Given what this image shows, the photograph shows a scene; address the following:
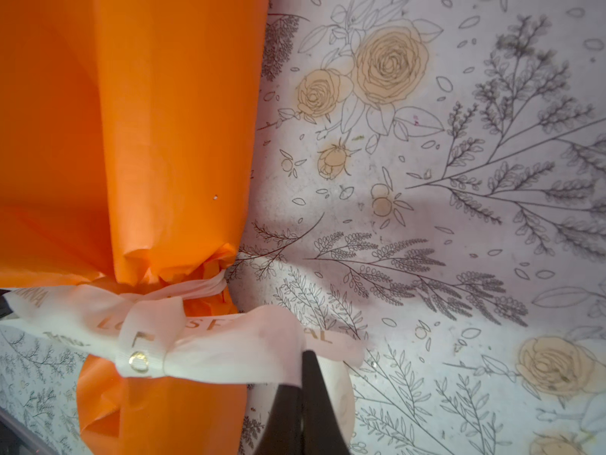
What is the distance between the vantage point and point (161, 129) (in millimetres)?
110

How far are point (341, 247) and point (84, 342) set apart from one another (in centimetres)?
13.2

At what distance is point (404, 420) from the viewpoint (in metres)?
0.146

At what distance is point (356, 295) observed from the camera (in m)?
0.152

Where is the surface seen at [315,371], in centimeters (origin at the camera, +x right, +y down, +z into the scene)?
(0.4, 4.3, 8.2)

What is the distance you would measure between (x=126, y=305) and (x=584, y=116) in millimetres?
225

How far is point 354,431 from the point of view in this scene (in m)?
0.158

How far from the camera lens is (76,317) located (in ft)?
0.384

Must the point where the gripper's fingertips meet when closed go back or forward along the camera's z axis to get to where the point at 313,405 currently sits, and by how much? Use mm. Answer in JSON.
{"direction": "back", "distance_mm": 27}

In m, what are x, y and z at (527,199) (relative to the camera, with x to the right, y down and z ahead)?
(0.105, -0.012, 0.119)

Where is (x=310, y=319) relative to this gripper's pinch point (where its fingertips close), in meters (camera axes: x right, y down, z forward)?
(0.006, 0.007, 0.068)

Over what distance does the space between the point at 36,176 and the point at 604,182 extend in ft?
0.892

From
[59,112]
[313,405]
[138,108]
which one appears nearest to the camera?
[313,405]

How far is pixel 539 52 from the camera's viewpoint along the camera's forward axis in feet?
0.375

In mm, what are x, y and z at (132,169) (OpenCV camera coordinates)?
(-76, -24, 113)

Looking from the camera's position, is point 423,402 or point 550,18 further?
point 423,402

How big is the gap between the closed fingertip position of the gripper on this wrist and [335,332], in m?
0.062

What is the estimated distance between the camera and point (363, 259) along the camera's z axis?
0.489 ft

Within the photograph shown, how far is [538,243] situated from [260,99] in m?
0.170

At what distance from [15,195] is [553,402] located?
11.03 inches

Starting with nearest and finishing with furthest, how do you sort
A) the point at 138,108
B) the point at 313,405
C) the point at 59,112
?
the point at 313,405, the point at 138,108, the point at 59,112

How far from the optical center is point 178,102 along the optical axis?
110 millimetres

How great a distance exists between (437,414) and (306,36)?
0.216 meters

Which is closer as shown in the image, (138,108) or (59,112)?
(138,108)

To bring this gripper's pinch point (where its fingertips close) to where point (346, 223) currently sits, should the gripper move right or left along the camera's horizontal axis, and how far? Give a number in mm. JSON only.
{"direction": "right", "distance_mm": 27}

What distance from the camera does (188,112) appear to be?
11.3 cm

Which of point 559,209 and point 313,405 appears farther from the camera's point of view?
point 559,209
